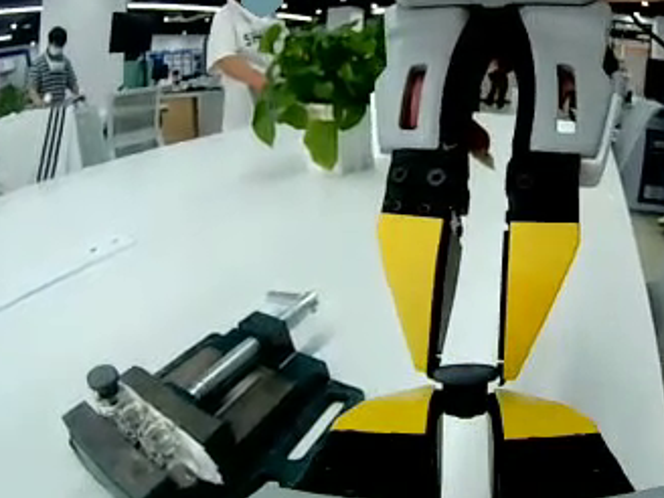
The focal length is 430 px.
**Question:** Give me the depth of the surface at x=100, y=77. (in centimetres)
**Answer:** 379.2 centimetres

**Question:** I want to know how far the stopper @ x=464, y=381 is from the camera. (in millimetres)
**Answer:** 114 millimetres

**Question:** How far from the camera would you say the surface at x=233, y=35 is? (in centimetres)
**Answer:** 148.3 centimetres

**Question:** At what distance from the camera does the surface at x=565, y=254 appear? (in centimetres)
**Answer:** 10.4 centimetres

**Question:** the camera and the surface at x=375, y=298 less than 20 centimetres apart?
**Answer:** Nope

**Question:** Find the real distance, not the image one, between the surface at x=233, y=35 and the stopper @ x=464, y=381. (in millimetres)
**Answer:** 1664 millimetres

